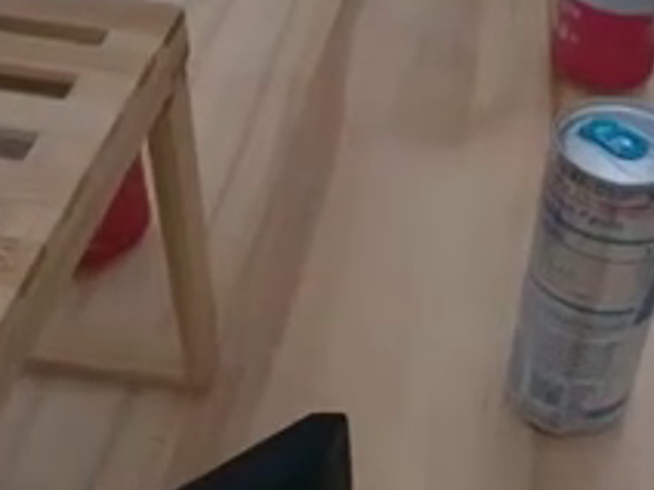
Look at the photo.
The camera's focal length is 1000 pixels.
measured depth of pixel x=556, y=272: 0.356 m.
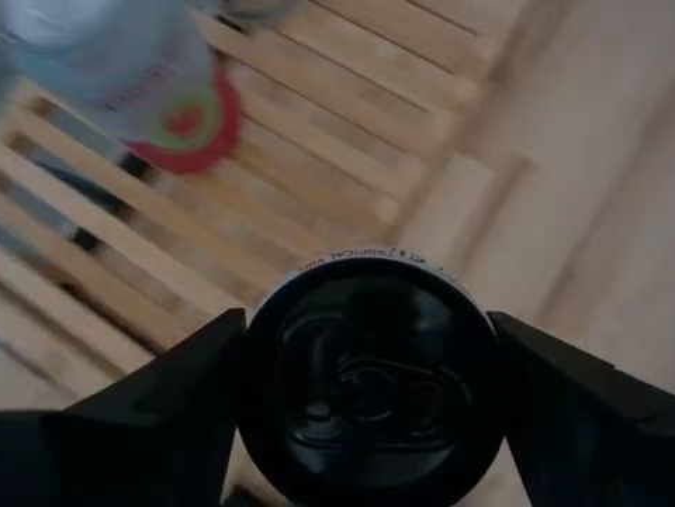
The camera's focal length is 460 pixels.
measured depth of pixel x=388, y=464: 0.090 m.
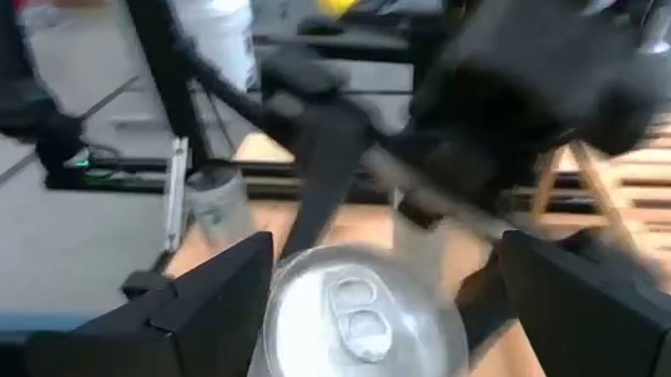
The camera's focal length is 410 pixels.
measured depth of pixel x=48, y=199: 1.952 m.
